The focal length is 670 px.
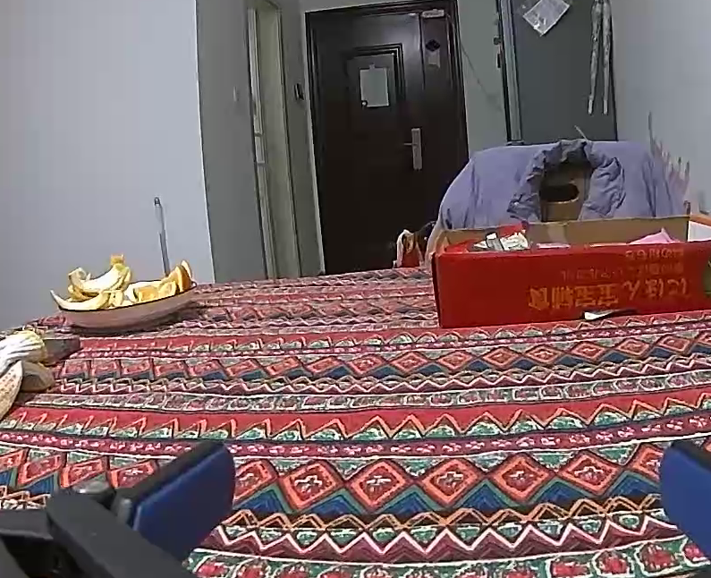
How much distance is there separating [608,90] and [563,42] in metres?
0.333

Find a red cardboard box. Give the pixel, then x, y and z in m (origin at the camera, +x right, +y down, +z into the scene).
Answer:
(597, 279), at (0.220, -0.008, 0.583)

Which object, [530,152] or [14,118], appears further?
[14,118]

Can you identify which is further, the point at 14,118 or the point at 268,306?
the point at 14,118

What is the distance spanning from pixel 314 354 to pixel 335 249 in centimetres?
463.8

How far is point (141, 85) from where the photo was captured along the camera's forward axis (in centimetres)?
295.3

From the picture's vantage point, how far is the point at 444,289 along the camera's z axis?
0.609m

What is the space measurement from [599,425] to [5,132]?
3489 millimetres

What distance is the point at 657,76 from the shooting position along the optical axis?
2.369 metres

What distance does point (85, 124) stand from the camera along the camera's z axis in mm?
3024

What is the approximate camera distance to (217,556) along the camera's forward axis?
0.874 ft

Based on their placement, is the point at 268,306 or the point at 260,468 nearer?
the point at 260,468

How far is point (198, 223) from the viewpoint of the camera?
3056 mm

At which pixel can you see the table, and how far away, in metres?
[545,403], 0.405 metres

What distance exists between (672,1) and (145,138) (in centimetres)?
234.3

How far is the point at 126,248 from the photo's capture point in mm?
3122

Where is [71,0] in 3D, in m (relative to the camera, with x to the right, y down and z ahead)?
(-1.465, -1.411, 2.916)

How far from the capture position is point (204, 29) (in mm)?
2986

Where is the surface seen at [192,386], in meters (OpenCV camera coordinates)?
(-0.129, 0.075, 0.512)
